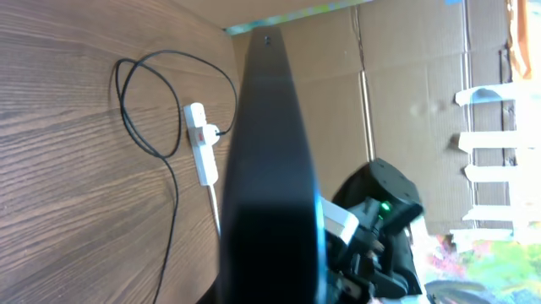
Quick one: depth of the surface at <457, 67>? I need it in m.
0.859 m

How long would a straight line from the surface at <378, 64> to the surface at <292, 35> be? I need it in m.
0.314 m

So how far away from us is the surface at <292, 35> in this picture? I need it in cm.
97.4 cm

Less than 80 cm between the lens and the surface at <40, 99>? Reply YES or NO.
YES

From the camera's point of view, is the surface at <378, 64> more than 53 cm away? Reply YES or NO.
YES

